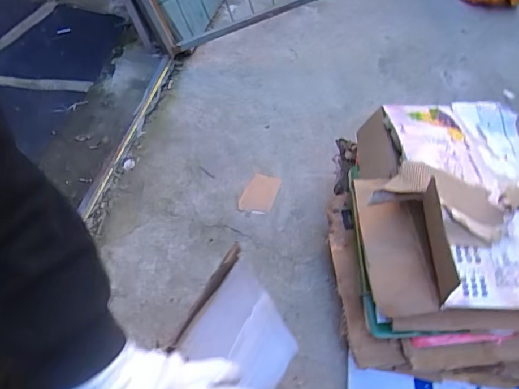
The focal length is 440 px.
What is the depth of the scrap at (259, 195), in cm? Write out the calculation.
Endpoints: (265, 175), (251, 212)
True size: about 11.4 cm
Apparent size = sqrt((265 - 251)^2 + (212 - 175)^2) = 40 px
Distance from the camera = focal length * true size / apparent size = 440 * 11.4 / 40 = 125.4 cm
